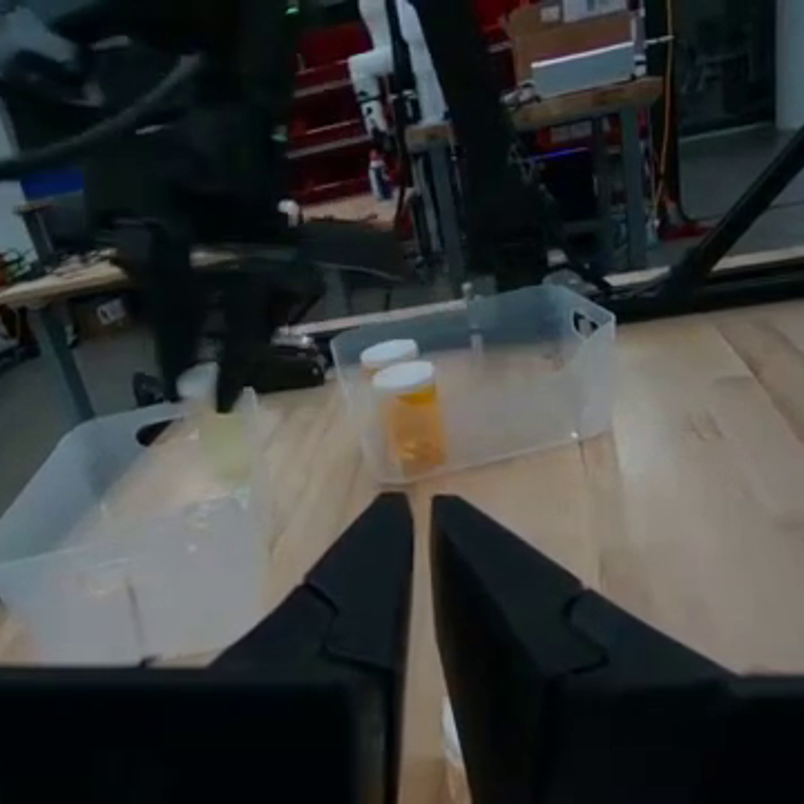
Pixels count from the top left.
**What distance is the white cap seen at column 400, row 378 from the robot's fingertips?**
407 millimeters.

